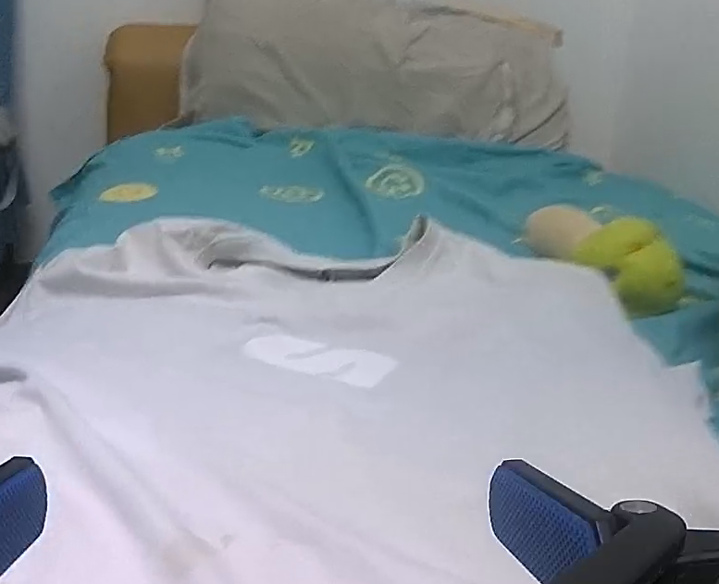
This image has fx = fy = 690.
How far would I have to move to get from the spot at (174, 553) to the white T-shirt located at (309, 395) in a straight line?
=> 15.2 cm
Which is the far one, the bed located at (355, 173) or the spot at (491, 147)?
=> the spot at (491, 147)
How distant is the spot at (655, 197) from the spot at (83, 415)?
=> 106.6 cm
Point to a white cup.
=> not in this picture
